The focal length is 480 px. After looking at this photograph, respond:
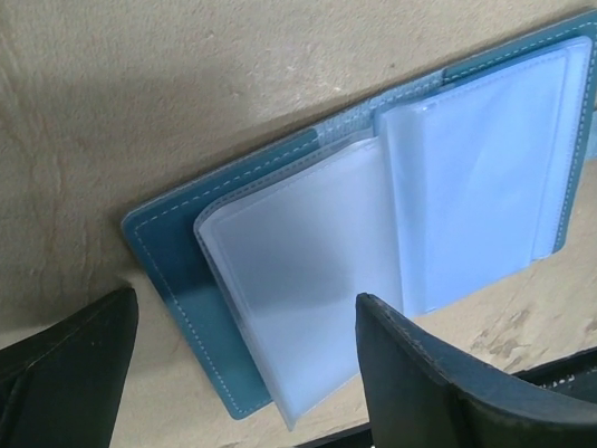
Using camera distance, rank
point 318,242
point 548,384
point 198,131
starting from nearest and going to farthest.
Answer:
point 198,131
point 318,242
point 548,384

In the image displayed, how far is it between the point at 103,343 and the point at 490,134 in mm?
129

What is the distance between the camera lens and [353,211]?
14.8 cm

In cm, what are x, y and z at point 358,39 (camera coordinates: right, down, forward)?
(1.6, -4.9, 13.0)

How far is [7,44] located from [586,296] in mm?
285

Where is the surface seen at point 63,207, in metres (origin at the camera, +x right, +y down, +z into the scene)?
(-0.062, -0.004, 0.122)

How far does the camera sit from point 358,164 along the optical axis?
141 mm

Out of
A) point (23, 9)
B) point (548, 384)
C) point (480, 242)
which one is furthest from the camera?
point (548, 384)

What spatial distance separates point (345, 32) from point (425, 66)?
0.030m

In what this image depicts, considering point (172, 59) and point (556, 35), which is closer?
point (172, 59)

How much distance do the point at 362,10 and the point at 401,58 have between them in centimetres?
2.0

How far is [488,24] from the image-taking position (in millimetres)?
143

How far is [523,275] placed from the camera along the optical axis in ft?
0.754

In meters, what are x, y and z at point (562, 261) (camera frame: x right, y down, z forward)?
(0.126, 0.018, 0.236)

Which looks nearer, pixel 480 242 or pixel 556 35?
pixel 556 35

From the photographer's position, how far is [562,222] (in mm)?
200

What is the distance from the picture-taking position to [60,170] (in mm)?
117

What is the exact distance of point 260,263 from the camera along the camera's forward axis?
0.456ft

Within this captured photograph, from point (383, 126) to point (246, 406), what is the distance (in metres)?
0.115

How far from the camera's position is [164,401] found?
7.14 inches

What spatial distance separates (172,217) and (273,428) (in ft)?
0.451

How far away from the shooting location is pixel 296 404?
0.170 meters

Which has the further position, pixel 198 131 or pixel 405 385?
pixel 198 131
